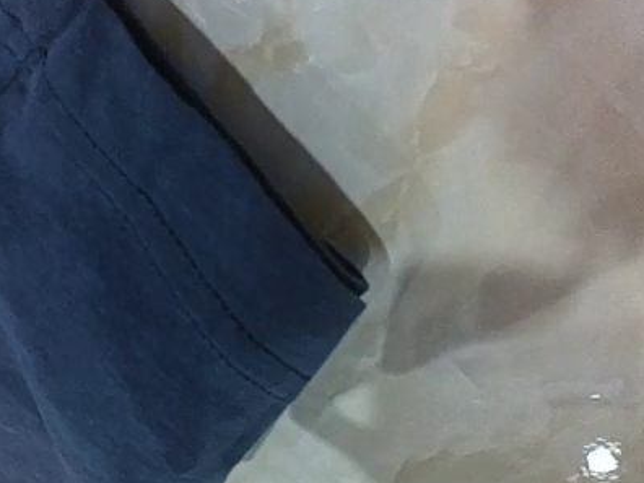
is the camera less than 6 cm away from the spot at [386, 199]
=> no
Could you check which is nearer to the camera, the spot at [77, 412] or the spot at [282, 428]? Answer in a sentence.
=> Looking at the spot at [77, 412] and the spot at [282, 428], the camera sits closer to the spot at [77, 412].
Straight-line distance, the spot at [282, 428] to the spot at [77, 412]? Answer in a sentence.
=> A string stretched from the spot at [282, 428] to the spot at [77, 412] would measure 5.1 cm.
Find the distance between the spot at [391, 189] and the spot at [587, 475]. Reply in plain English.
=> Straight-line distance, the spot at [391, 189] to the spot at [587, 475]: 8.9 cm.
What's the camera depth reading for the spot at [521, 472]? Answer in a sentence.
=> The estimated depth of the spot at [521, 472] from the camera is 12.2 cm.
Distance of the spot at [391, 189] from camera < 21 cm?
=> yes
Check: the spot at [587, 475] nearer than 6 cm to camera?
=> no
